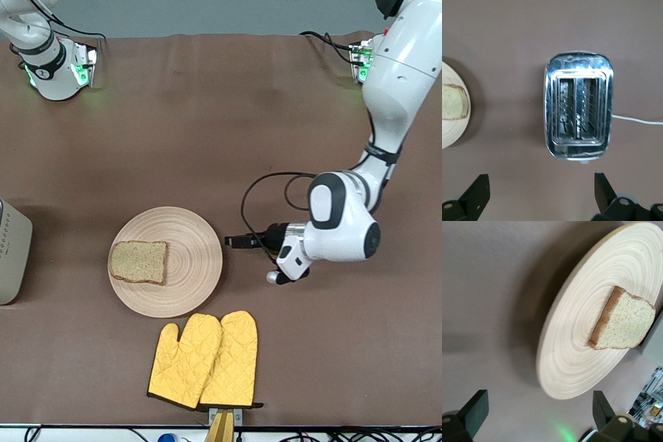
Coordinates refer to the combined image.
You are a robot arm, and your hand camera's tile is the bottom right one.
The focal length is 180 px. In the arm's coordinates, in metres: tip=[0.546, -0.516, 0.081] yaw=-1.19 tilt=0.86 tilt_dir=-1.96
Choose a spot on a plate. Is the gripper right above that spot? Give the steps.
Plate: pixel (587, 358)
Spot straight below the gripper: (498, 353)
Gap right in the picture ≈ 0.158 m
Gap up in the picture ≈ -0.102 m
Picture right, in the arm's axes = (cos(yaw), sin(yaw)) = (cos(-1.19), sin(-1.19)) = (0.372, -0.928)
Picture up, in the arm's axes = (-sin(yaw), cos(yaw)) = (0.928, 0.372)
Move = gap right × picture right + gap up × picture up = 0.158 × (0.372, -0.928) + (-0.102) × (0.928, 0.372) = (-0.036, -0.185) m
Goal = tip + move = (0.546, -0.516) + (-0.036, -0.185) = (0.510, -0.701) m
Distance to move = √((-0.036)² + (-0.185)²) = 0.188 m
Lined up (within 0.02 m)? 0.188 ≥ 0.02, so no
